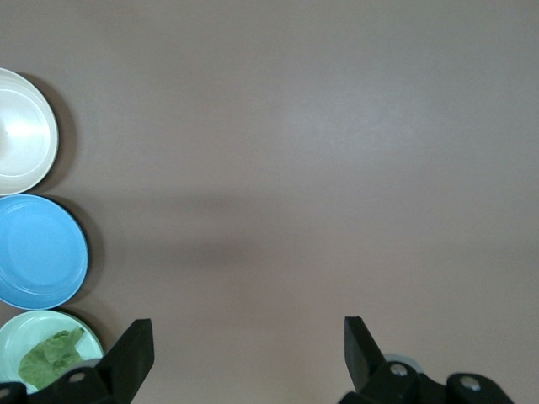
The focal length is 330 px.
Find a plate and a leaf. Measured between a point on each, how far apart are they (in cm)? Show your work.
Plate: pixel (29, 130), depth ≈ 53.0 cm
Leaf: pixel (53, 355), depth ≈ 55.9 cm
Gap across the image ≈ 38.5 cm
Depth gap = 55.9 - 53.0 = 2.9 cm
Straight-line distance = sqrt(gap across the image^2 + depth gap^2) = sqrt(38.5^2 + 2.9^2) = 38.6 cm
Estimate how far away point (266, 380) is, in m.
0.59
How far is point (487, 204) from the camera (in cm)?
53.1
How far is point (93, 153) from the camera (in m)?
0.54
